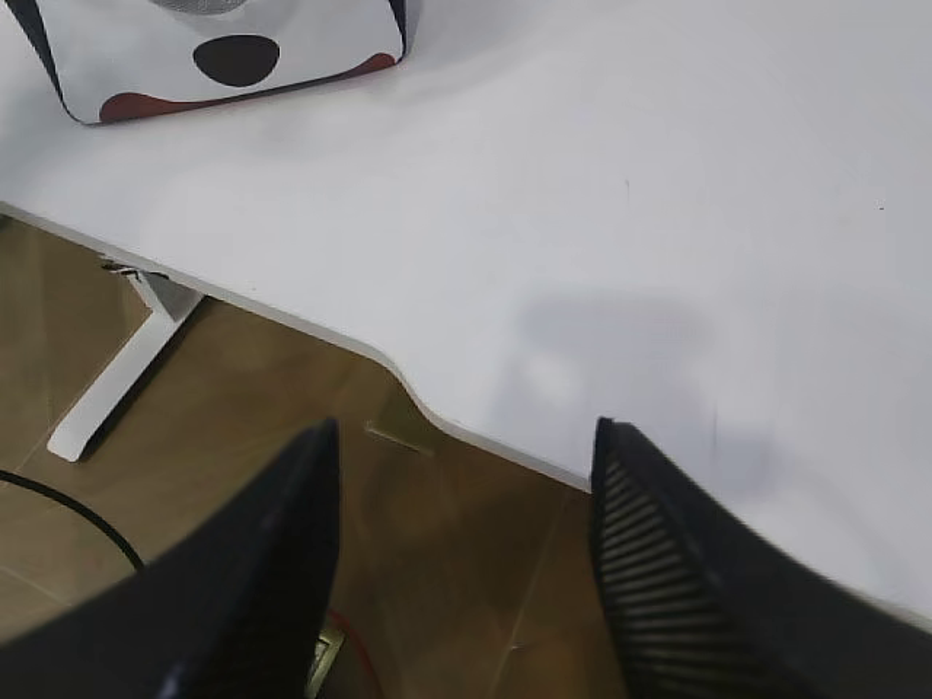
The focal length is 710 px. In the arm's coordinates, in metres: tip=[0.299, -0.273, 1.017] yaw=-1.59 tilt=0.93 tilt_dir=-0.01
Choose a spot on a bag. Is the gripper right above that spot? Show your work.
Bag: pixel (124, 58)
Going straight down, the gripper lands at: (459, 625)
Error right in the image: about -0.211 m
Error up in the image: about 0.337 m
Image right, in the arm's axes = (cos(yaw), sin(yaw)) = (cos(-1.59), sin(-1.59)) = (-0.019, -1.000)
Image up, in the arm's axes = (-sin(yaw), cos(yaw)) = (1.000, -0.019)
Move = error right * image right + error up * image up = -0.211 * (-0.019, -1.000) + 0.337 * (1.000, -0.019) = (0.341, 0.205) m
New position = tip + move = (0.299, -0.273) + (0.341, 0.205) = (0.640, -0.068) m
Distance to move = sqrt(0.341^2 + 0.205^2) = 0.398 m
Lined up (within 0.02 m)? 0.398 >= 0.02, so no
